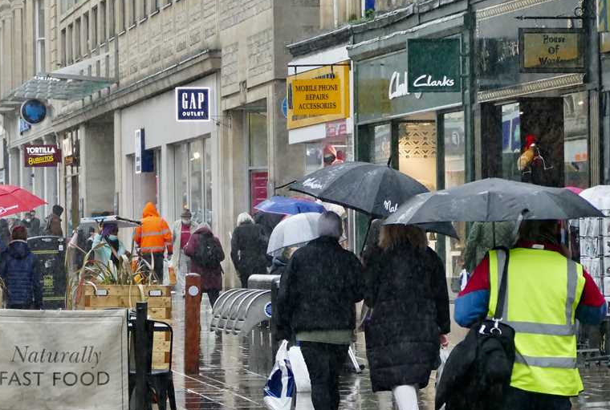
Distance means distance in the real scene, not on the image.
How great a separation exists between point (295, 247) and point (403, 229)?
8.81 m

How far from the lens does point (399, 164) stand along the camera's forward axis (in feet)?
91.7

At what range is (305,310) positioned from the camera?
12.3 metres

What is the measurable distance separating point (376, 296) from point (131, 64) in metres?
38.4

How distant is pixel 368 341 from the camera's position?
12262mm

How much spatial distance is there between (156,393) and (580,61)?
8.32m

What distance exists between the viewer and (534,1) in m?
22.0

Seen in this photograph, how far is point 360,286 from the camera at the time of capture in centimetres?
1231

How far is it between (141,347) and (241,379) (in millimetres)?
4679

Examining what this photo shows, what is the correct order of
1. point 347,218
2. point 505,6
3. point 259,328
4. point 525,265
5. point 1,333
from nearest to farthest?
point 525,265 < point 1,333 < point 259,328 < point 505,6 < point 347,218

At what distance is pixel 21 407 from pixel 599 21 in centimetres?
785

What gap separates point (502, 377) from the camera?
766 centimetres

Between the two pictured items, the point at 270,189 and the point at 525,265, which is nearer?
the point at 525,265

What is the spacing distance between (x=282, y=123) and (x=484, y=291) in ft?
87.8

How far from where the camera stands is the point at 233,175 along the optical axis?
38035 mm

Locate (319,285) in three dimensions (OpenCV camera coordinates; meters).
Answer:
(0.10, 0.54, 12.26)

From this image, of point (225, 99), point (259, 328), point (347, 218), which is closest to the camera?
point (259, 328)

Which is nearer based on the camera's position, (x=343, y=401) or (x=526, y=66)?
(x=343, y=401)

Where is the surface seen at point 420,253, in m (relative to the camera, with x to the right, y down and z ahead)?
(0.77, 0.33, 12.09)

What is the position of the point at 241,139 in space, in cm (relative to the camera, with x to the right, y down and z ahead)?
(-134, -138, 3818)

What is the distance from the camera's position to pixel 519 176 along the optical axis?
23.1 metres

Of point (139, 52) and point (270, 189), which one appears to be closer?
point (270, 189)

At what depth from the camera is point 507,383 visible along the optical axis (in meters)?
7.75
